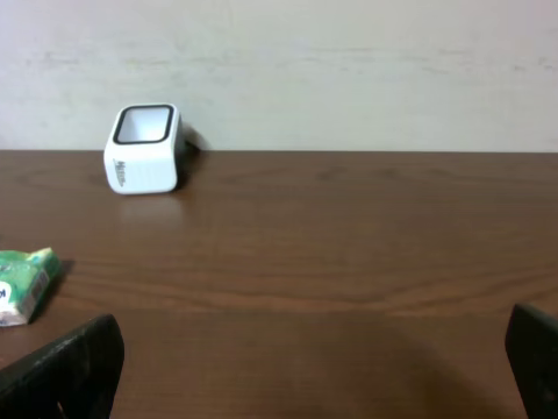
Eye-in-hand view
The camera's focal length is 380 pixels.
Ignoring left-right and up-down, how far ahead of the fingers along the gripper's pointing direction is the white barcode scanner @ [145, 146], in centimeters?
38.6 cm
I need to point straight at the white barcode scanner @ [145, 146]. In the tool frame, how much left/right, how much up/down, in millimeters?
204 mm to the left, 54 mm down
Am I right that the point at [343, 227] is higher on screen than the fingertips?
yes
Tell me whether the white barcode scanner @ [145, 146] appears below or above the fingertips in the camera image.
above
